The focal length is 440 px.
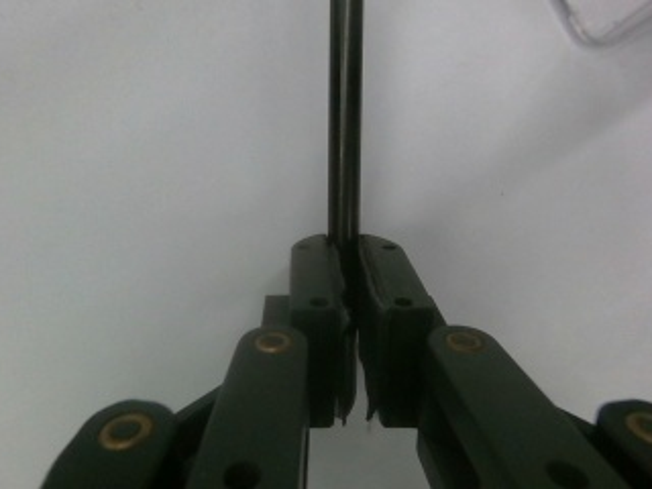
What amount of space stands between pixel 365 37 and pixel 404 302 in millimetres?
81

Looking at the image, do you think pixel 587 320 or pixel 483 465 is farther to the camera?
pixel 587 320

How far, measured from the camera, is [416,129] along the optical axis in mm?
125

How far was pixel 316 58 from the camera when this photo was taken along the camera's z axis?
0.12 metres

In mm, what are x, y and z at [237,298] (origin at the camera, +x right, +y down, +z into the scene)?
(-25, 15, 121)

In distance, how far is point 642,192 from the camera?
13.2 cm

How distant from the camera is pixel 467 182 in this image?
0.13 m

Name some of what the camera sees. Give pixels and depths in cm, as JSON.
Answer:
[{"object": "thin brush", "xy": [343, 123], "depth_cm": 9.2}]

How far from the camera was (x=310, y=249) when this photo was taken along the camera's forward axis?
0.10m

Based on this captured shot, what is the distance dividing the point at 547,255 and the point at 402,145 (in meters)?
0.05

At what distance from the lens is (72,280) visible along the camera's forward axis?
0.12m

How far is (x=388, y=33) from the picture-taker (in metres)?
0.12

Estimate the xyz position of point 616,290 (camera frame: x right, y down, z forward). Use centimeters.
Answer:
(8.4, 1.3, 13.1)

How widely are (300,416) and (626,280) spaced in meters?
0.12

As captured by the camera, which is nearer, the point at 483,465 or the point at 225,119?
the point at 483,465

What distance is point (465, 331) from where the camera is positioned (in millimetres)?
77

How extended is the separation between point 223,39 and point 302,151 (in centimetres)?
3.8

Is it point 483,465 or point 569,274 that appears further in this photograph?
point 569,274
